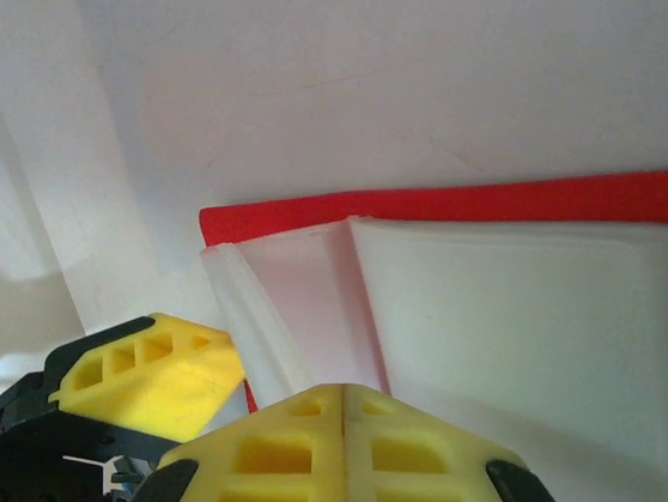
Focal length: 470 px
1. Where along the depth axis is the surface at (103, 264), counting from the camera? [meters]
0.368 m.
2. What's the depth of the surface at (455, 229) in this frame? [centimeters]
9.2 cm.
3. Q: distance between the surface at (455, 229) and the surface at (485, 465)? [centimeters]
4.4 cm.
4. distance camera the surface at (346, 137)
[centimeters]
11.0 cm.
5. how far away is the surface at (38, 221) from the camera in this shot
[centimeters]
57.4 cm.
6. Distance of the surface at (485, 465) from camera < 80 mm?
Yes.
